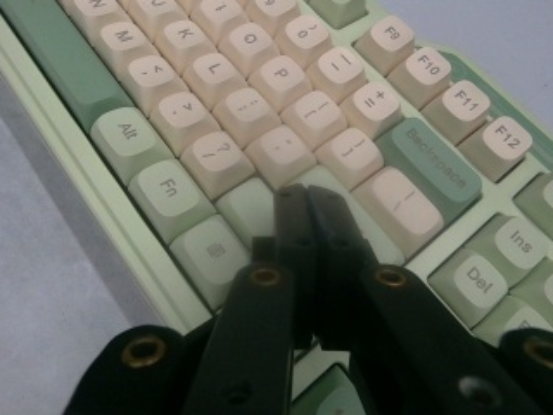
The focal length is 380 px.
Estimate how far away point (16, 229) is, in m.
0.125
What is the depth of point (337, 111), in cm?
12.8
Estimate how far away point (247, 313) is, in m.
0.062
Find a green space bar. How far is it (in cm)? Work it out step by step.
Location: (76, 73)
Edges: (42, 68), (83, 39)
Size in pixels = √((83 − 42)² + (68 − 39)²) = 50 px
Actual size ≈ 1.7 cm
Distance from the camera = focal length × actual size / size in pixels = 380 × 1.7 / 50 = 12.9 cm
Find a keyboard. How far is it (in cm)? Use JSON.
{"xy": [203, 102], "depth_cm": 12.9}
